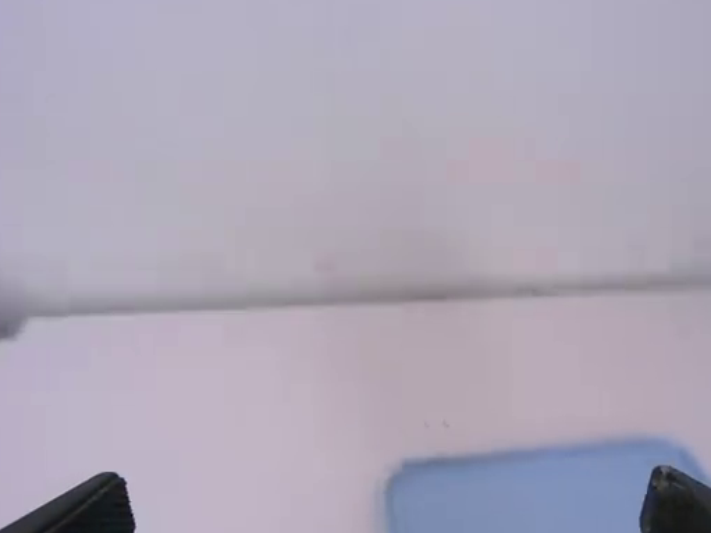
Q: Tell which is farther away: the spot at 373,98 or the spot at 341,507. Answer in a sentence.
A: From the camera's viewpoint, the farther of the spot at 373,98 and the spot at 341,507 is the spot at 373,98.
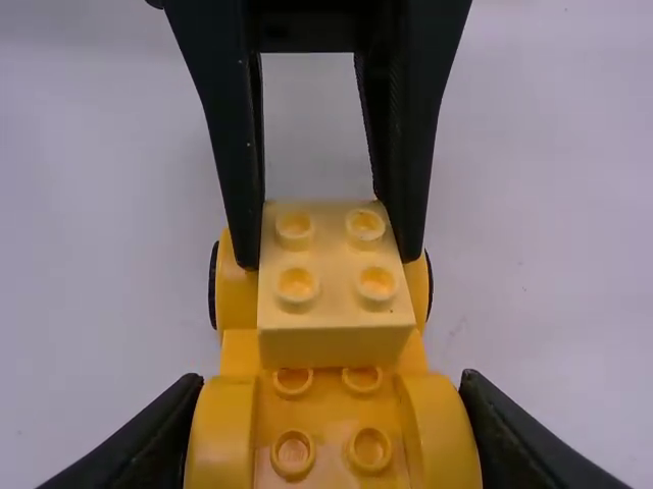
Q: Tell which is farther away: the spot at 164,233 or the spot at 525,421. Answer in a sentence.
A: From the camera's viewpoint, the farther of the spot at 164,233 and the spot at 525,421 is the spot at 164,233.
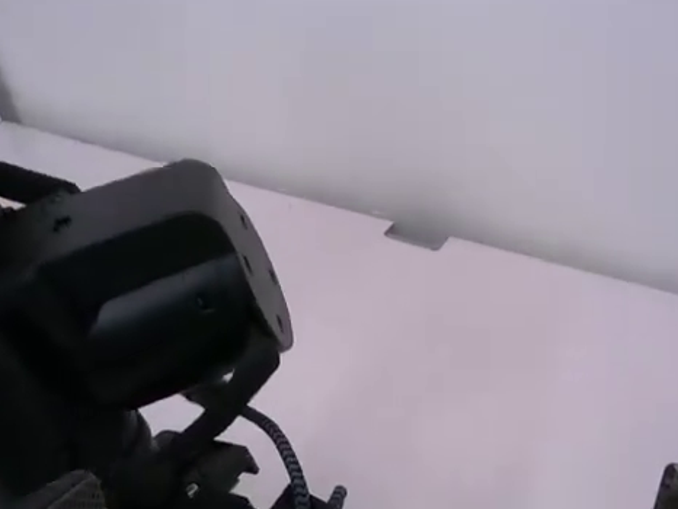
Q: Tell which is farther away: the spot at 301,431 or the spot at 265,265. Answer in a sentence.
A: From the camera's viewpoint, the farther of the spot at 301,431 and the spot at 265,265 is the spot at 301,431.
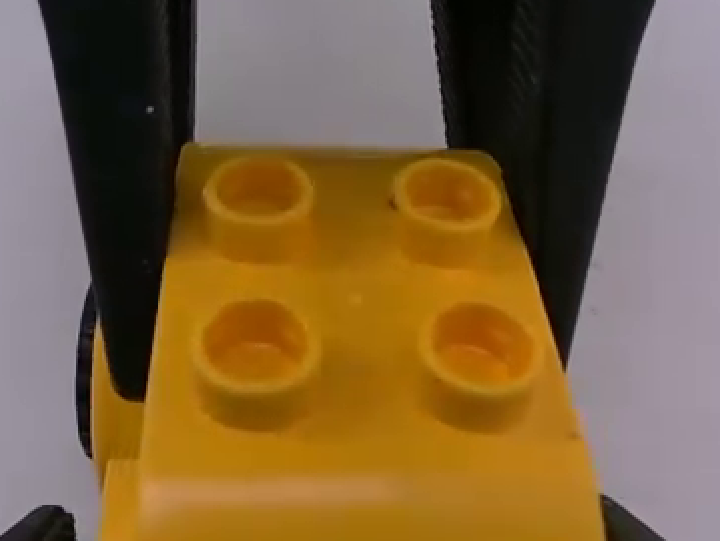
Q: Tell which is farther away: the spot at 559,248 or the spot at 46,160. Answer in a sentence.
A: From the camera's viewpoint, the farther of the spot at 559,248 and the spot at 46,160 is the spot at 46,160.
